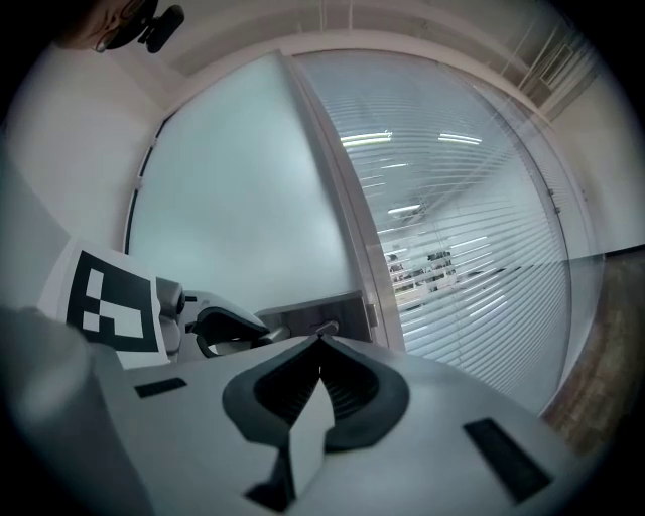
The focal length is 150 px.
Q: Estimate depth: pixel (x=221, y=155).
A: Around 38.8 cm.
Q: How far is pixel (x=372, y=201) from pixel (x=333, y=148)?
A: Around 17.0 cm.
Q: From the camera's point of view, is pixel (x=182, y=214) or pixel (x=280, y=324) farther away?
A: Pixel (x=182, y=214).
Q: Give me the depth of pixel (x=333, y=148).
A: Around 33.0 cm.
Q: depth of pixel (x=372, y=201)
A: Around 31.0 cm.
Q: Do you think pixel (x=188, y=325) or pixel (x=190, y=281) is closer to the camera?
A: Pixel (x=188, y=325).
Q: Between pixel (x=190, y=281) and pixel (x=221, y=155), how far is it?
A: Around 40.4 cm.
